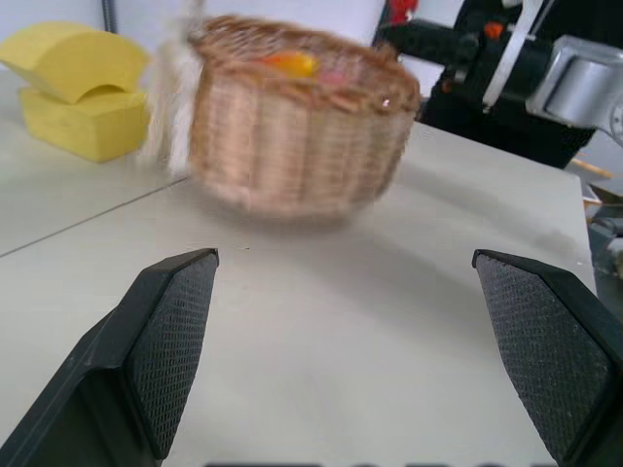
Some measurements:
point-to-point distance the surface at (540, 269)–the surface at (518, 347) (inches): 0.7
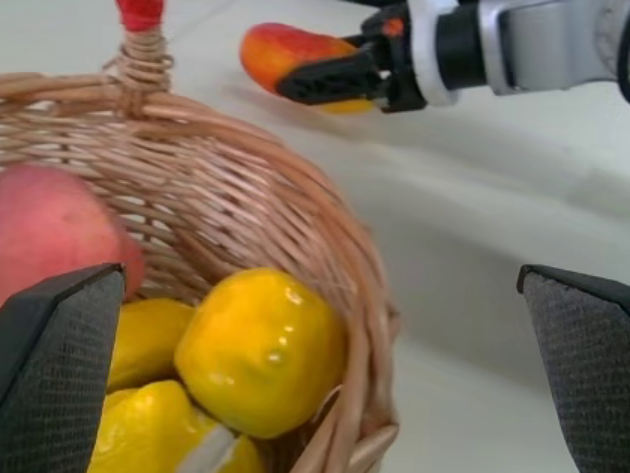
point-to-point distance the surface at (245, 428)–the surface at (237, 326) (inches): 1.1
